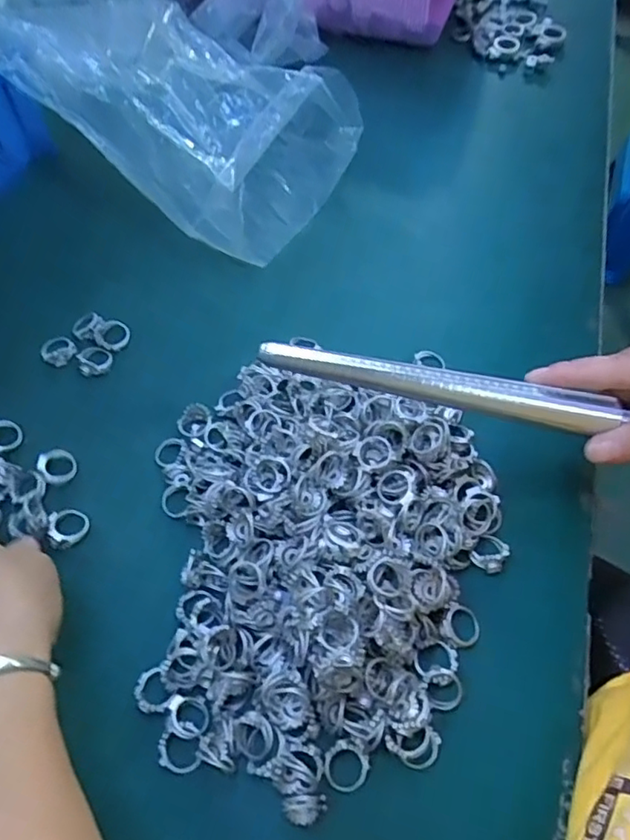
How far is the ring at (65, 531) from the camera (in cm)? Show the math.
Opposite edges: (47, 527), (90, 527)
True size ≈ 2.6 cm
Size in the image = 90 - 47 = 43 px
Focal length ≈ 580 px
Distance = focal length · true size / size in the image = 580 · 2.6 / 43 = 35.1 cm
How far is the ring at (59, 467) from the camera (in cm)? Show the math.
Opposite edges: (35, 467), (77, 467)
True size ≈ 2.7 cm
Size in the image = 77 - 35 = 42 px
Distance = focal length · true size / size in the image = 580 · 2.7 / 42 = 37.3 cm
